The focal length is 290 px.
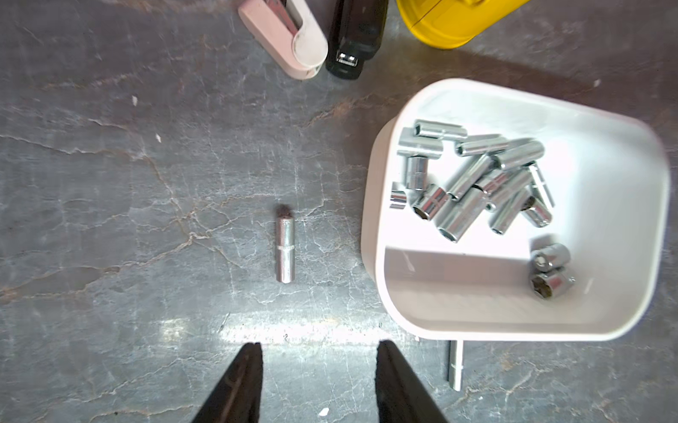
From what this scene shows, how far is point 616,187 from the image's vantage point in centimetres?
28.6

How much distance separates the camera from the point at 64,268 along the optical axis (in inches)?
7.65

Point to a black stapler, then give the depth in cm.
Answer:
[358, 10], 19.0 cm

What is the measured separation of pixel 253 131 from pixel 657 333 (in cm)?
49.1

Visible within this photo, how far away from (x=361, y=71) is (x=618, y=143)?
232mm

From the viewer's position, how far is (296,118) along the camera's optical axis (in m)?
0.229

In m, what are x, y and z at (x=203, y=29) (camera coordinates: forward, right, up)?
(0.203, -0.102, 0.129)

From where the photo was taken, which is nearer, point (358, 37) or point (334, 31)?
point (358, 37)

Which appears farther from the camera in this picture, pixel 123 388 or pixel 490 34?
pixel 490 34

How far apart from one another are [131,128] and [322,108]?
144 millimetres

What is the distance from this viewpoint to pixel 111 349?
20.9 cm

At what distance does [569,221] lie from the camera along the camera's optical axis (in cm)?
31.1

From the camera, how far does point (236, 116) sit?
21.6 centimetres

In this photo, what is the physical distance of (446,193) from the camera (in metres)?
0.250

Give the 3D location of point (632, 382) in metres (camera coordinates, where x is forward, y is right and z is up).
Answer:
(0.362, 0.330, -0.179)

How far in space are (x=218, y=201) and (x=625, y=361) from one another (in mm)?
465

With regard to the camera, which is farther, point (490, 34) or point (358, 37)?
point (490, 34)

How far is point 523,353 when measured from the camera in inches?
12.43
